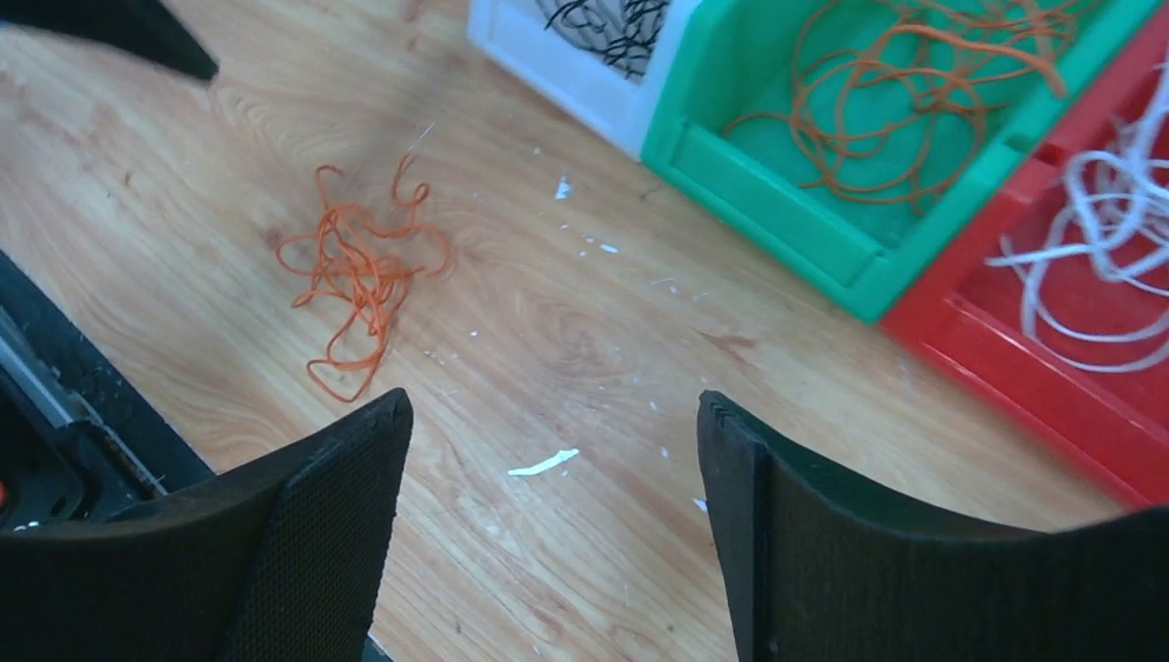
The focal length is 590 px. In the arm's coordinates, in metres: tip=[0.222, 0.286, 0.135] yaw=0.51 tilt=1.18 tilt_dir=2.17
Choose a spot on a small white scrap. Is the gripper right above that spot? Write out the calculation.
Small white scrap: at (570, 454)
Going straight down, the gripper lands at: (628, 452)
Gap right in the picture ≈ -0.026 m
Gap up in the picture ≈ 0.000 m
Picture right, in the arm's axes = (cos(yaw), sin(yaw)) = (cos(0.51), sin(0.51)) = (0.873, 0.488)
Picture up, in the arm's axes = (-sin(yaw), cos(yaw)) = (-0.488, 0.873)
Move = gap right · picture right + gap up · picture up = -0.026 · (0.873, 0.488) + 0.000 · (-0.488, 0.873) = (-0.023, -0.013) m
Target = tip + move = (0.222, 0.286) + (-0.023, -0.013) = (0.199, 0.273) m
Length of the move = √((-0.023)² + (-0.013)²) = 0.026 m
Lined up (within 0.02 m)? 0.026 ≥ 0.02, so no
